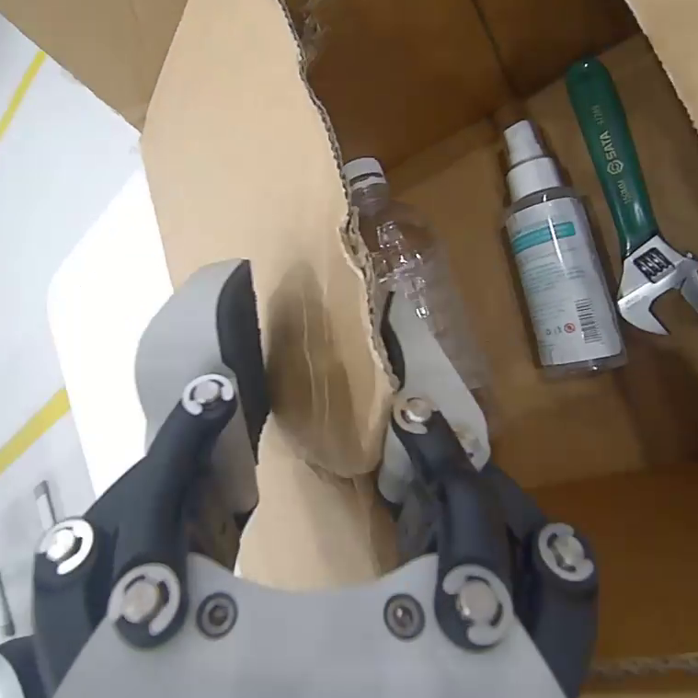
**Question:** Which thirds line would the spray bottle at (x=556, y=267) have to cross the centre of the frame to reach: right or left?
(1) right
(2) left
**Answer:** (2) left

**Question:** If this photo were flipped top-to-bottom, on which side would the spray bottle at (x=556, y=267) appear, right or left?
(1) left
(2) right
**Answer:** (2) right

